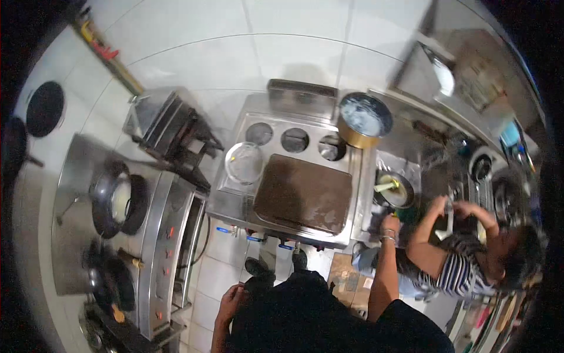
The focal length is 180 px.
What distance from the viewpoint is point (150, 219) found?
0.909 metres

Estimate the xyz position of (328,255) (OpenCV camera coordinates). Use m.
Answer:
(0.441, 0.571, 1.501)

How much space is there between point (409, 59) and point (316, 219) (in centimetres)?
78.6

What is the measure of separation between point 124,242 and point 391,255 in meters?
1.428

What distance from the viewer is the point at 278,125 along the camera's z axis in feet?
2.601

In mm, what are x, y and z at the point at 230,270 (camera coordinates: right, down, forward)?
(-454, 742, 1528)

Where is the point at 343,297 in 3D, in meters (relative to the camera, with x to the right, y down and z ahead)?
(0.587, 0.962, 1.354)

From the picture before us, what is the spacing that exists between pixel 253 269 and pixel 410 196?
1.314m

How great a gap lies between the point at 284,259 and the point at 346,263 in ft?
1.811

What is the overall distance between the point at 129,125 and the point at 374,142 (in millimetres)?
1368

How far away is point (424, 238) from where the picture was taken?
49.5 cm

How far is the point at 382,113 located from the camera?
26.67 inches

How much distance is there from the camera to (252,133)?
1016mm

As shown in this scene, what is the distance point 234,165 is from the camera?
753 mm

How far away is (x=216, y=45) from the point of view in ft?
2.166

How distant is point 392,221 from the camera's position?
555 millimetres

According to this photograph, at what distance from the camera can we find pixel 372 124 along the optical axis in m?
0.697
